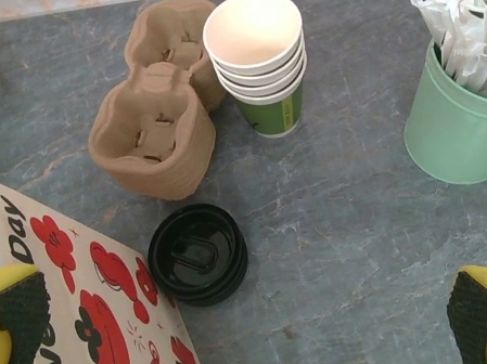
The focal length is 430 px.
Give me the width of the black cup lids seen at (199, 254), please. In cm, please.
My estimate is 8.9 cm.
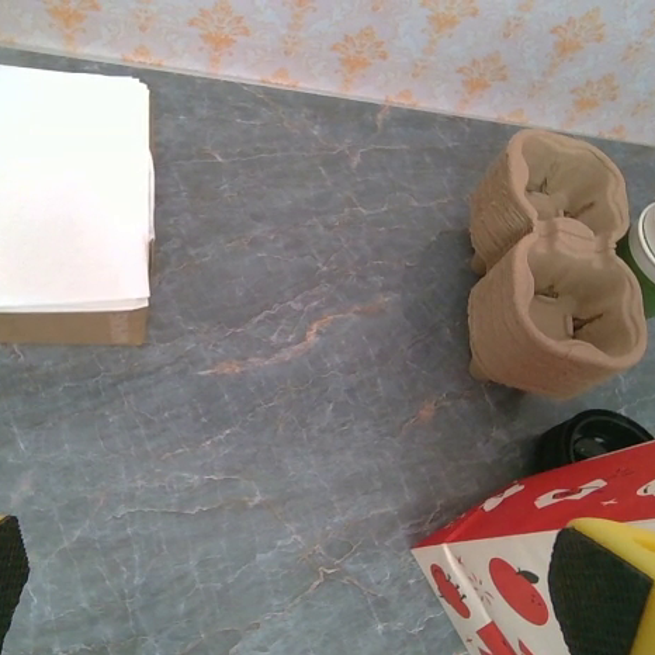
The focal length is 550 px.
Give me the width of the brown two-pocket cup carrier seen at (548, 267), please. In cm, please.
My estimate is 12.3 cm.
